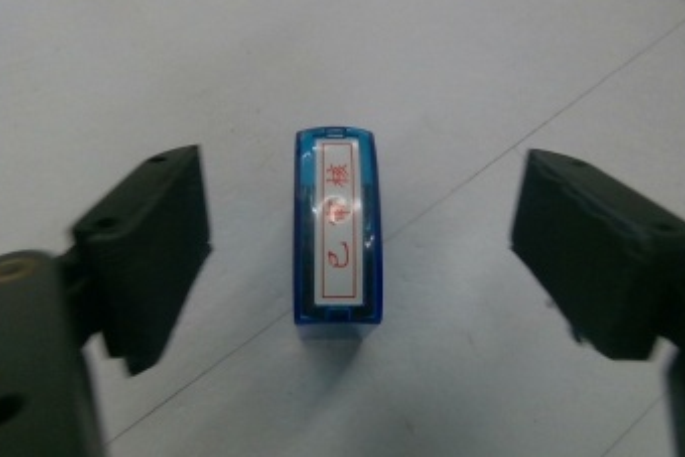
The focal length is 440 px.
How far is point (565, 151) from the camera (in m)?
0.164
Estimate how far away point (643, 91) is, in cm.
17.3
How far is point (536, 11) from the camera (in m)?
0.185
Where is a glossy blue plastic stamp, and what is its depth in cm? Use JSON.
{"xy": [337, 184], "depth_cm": 9.6}
